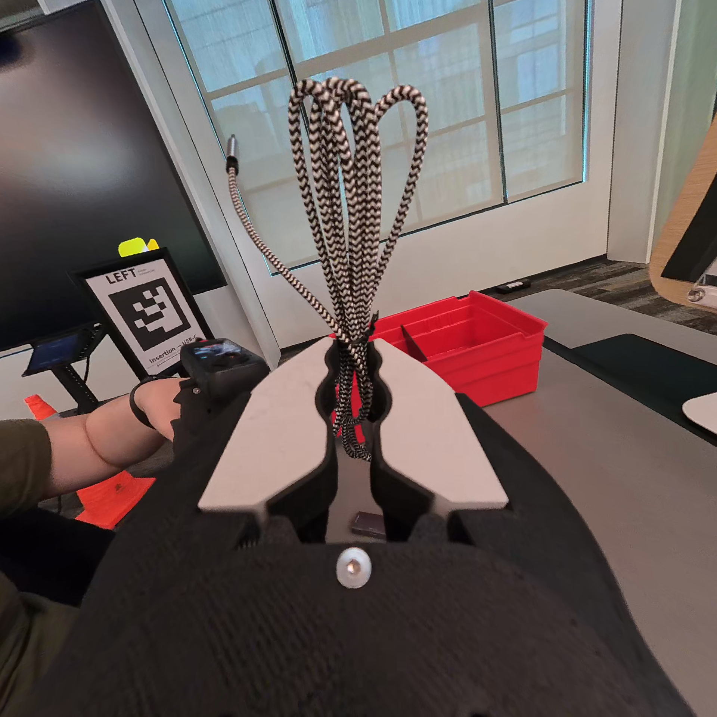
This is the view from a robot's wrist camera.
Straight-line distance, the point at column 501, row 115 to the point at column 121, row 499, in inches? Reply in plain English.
Straight-line distance, the point at column 501, row 115 to the point at column 121, row 499: 149.7 in.
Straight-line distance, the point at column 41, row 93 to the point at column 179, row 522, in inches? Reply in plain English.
Straight-line distance, the point at column 41, row 93 to the point at column 179, row 522: 69.2 in.
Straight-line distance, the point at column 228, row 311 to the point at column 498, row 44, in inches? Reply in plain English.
Straight-line distance, the point at column 228, row 311 to the point at column 498, row 44: 118.6 in.
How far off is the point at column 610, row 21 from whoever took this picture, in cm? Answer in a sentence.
The camera is separated from the point at column 610, row 21 by 226.0 cm.
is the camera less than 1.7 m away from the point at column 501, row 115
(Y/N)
N.
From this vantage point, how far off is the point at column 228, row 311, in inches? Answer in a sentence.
The camera is separated from the point at column 228, row 311 by 102.8 in.
